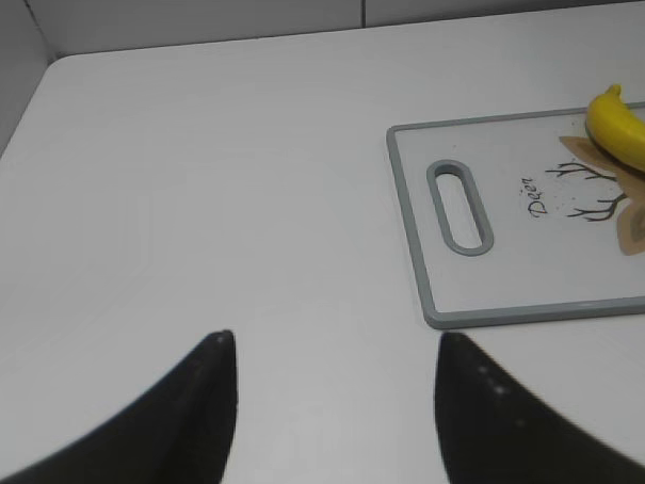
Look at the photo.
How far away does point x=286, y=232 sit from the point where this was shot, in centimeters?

Approximately 44.0 centimeters

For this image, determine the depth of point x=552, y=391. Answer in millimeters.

Approximately 342 millimeters

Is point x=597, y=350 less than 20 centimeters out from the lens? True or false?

False

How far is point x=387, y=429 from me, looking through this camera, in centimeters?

Approximately 33.3 centimeters

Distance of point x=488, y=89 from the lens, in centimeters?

Approximately 54.7 centimeters

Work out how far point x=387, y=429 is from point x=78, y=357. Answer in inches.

Approximately 8.8 inches

